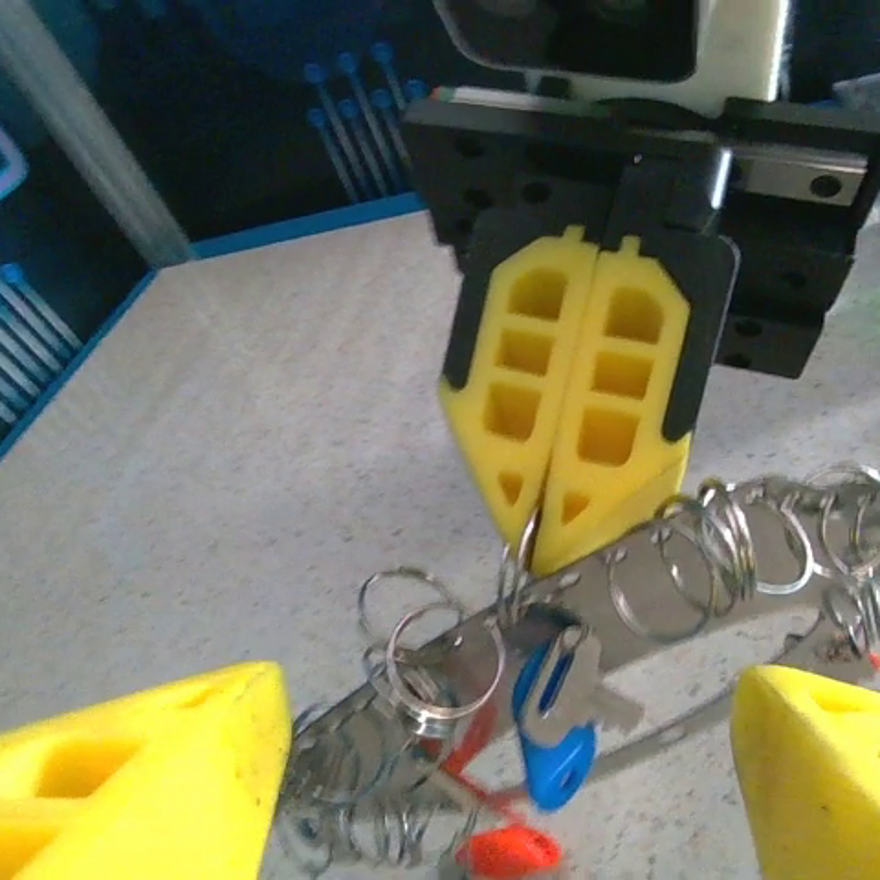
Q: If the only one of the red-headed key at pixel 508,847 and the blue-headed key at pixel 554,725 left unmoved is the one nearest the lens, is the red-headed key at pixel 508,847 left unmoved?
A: no
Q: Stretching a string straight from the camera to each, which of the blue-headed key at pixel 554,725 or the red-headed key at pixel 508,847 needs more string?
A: the red-headed key
